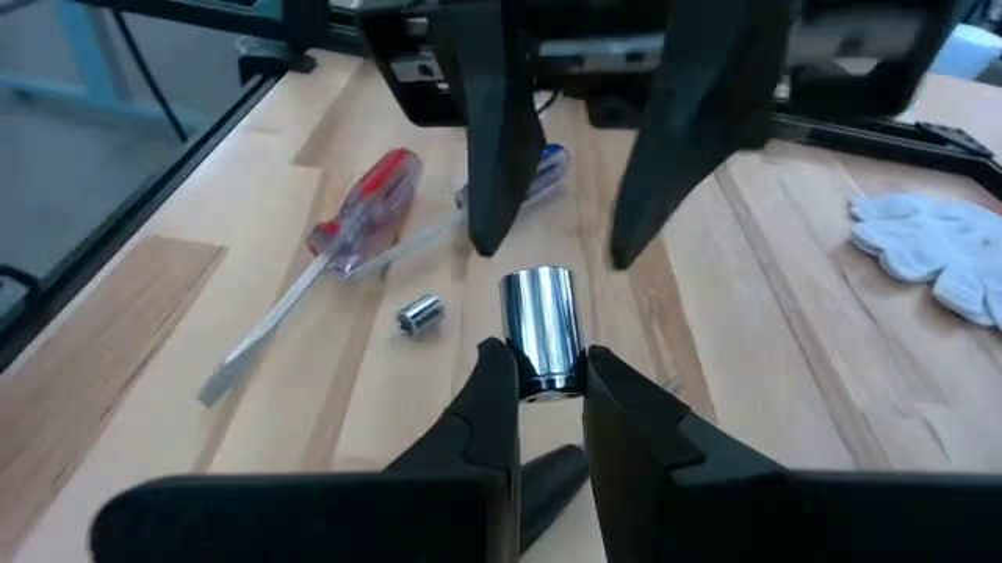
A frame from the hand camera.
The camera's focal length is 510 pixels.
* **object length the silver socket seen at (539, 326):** 2.7 cm.
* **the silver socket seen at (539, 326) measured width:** 1.5 cm.
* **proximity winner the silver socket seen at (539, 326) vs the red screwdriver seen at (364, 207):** The silver socket.
